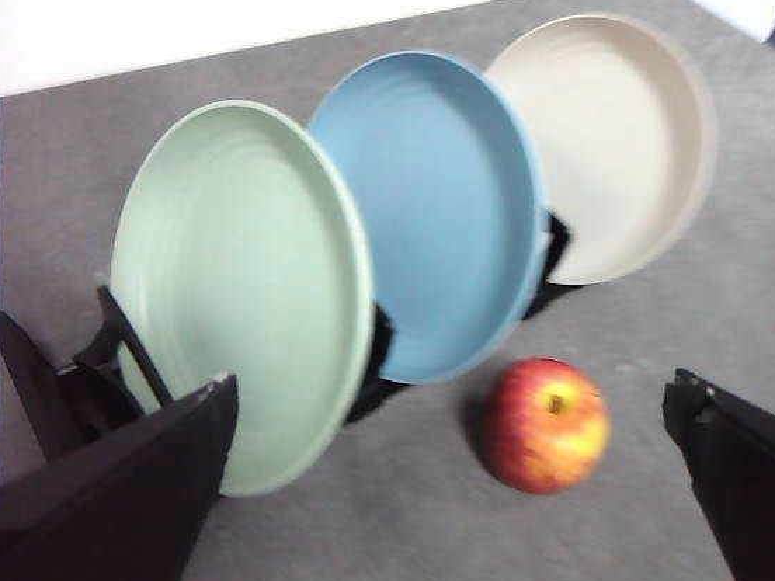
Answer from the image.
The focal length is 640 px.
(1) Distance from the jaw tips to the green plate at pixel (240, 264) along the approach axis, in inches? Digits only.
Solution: 9.0
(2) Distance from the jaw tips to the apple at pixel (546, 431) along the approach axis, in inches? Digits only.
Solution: 7.4
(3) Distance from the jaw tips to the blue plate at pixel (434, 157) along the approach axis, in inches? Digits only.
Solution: 11.4
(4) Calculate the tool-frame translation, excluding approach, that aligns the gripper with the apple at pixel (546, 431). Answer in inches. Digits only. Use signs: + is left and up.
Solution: -2.0, -5.6
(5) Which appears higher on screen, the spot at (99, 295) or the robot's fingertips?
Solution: the spot at (99, 295)
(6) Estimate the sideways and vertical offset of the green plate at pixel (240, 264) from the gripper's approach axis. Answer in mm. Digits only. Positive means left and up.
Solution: +123, -57
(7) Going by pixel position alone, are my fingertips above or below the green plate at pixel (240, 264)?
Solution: below
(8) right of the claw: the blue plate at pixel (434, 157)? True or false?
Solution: false
